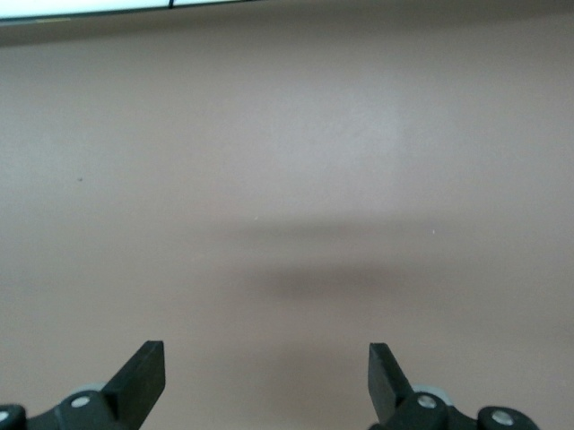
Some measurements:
In camera coordinates, the surface at (82, 187) has a depth of 574 mm.
The range from the camera to the surface at (203, 302) is 578 mm.
The estimated depth of the surface at (187, 313) from the camera is 584 mm.
The distance between the lens and the surface at (248, 278) is 562 mm.
The camera sees the surface at (254, 142) at a depth of 531 mm.
